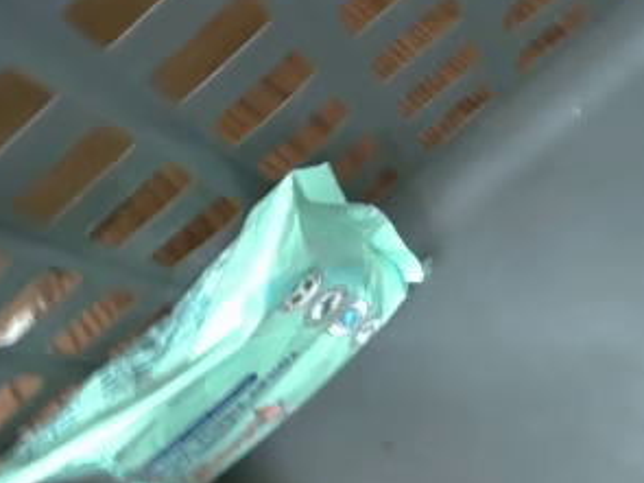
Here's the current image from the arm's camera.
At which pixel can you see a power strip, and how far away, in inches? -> I don't see the power strip anywhere in the frame.
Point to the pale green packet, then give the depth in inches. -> (221, 374), 8 inches
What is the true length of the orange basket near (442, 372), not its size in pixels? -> The camera can't see the orange basket from here.
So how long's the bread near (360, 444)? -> The camera can't see the bread from here.
